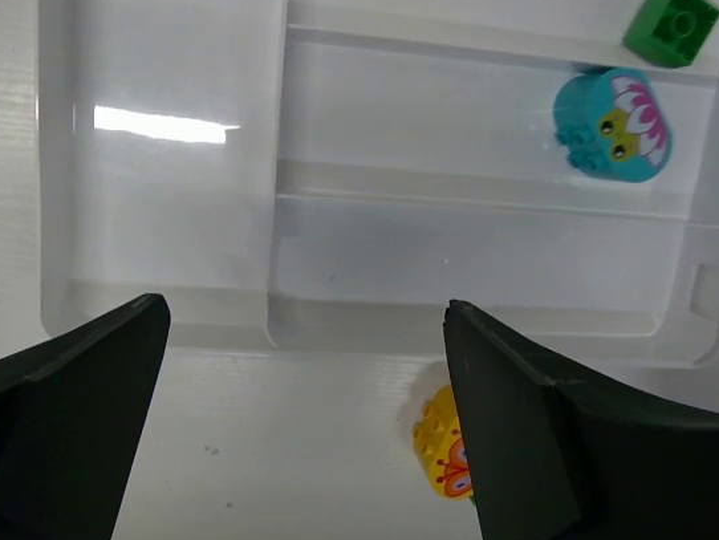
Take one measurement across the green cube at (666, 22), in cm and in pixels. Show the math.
Actual size ≈ 3.8 cm
Edge pixels: (641, 7), (702, 44)
Size in the image = √((702 − 641)² + (44 − 7)²) = 71 px
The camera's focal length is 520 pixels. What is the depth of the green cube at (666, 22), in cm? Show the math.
Depth = focal length × actual size / size in the image = 520 × 3.8 / 71 = 27.8 cm
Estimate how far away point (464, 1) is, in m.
0.280
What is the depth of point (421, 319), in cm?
31.5
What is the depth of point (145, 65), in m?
0.268
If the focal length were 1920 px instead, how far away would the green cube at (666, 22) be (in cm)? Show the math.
Depth = focal length × actual size / size in the image = 1920 × 3.8 / 71 = 102.8 cm
